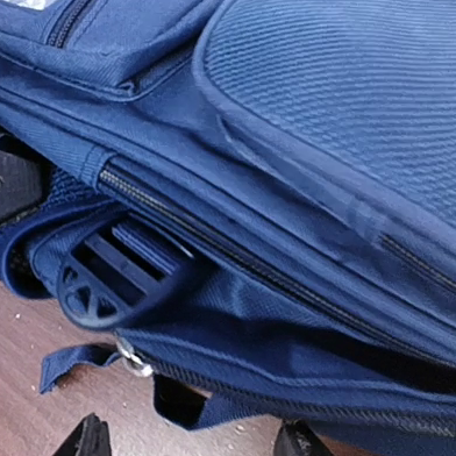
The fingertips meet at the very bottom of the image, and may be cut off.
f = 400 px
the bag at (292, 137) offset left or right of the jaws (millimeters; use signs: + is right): 25
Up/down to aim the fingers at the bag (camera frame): up
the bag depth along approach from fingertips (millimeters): 30
